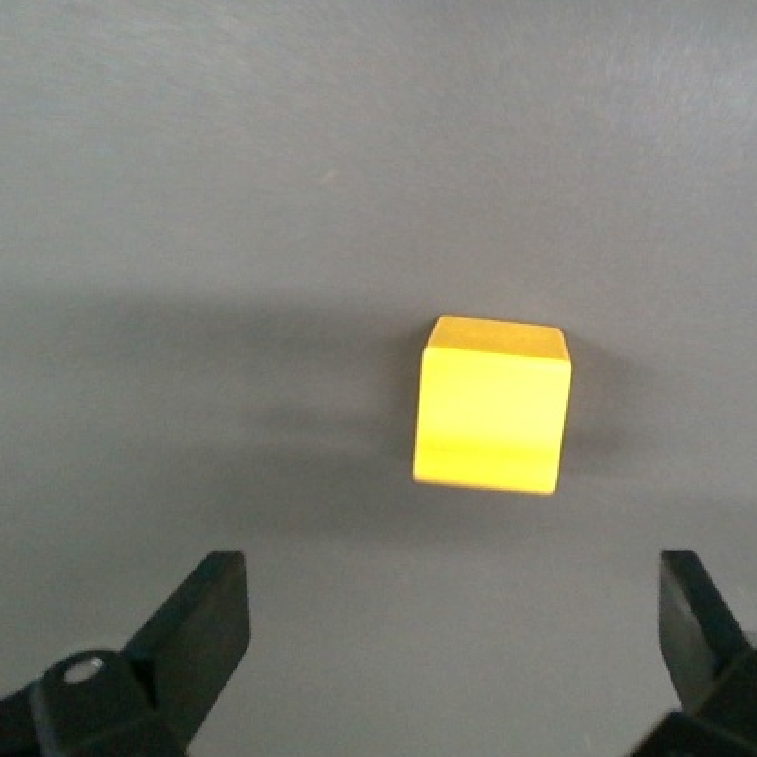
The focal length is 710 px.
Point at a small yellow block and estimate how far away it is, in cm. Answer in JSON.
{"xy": [494, 377], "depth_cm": 23.7}
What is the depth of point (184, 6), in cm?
25.9
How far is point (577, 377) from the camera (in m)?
0.287
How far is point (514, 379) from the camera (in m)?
0.238
